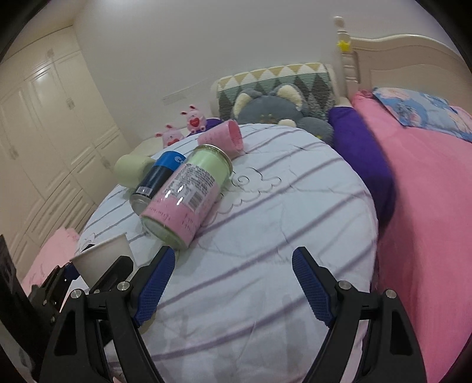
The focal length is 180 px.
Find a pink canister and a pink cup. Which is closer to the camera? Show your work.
Pink canister: at (179, 208), depth ≈ 18.1 cm
Pink cup: at (225, 136), depth ≈ 29.2 cm
Comparison: 18.1 < 29.2
Closer to the camera: pink canister
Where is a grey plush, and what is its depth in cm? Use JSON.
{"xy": [271, 108], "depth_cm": 75.7}
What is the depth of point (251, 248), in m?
0.178
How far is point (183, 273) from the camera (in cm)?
18.1
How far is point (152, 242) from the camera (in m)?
0.233
